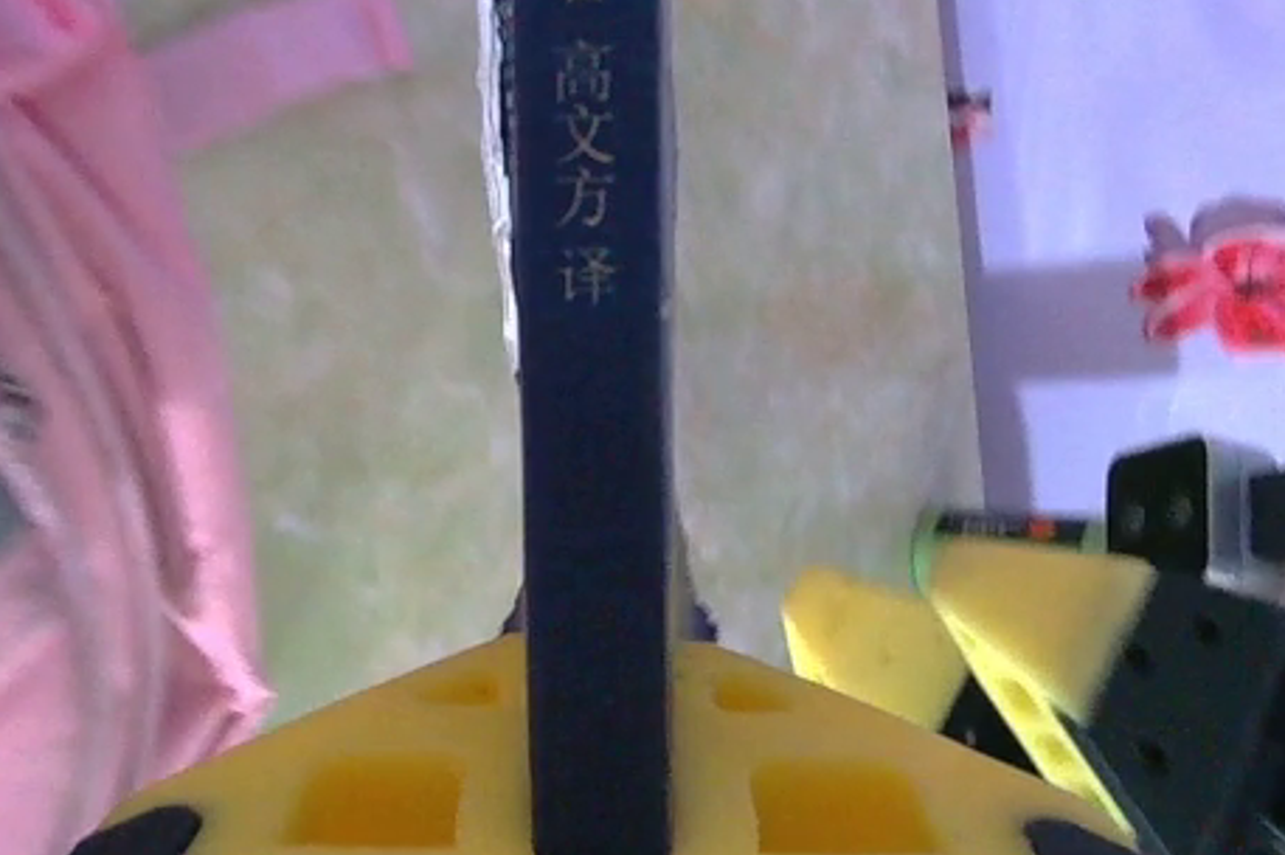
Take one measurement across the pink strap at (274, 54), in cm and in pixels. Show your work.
True span: about 2.7 cm
Endpoints: (257, 7), (294, 104)
Span in pixels = sqrt((294 - 257)^2 + (104 - 7)^2) = 104 px
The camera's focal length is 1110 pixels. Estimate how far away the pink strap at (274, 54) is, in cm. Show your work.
Depth = focal length * true span / span in pixels = 1110 * 2.7 / 104 = 28.8 cm
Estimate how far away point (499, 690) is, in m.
0.080
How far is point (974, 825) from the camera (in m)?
0.063
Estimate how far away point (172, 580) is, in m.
0.207
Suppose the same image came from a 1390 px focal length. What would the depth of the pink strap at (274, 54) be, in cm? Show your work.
Depth = focal length * true span / span in pixels = 1390 * 2.7 / 104 = 36.1 cm
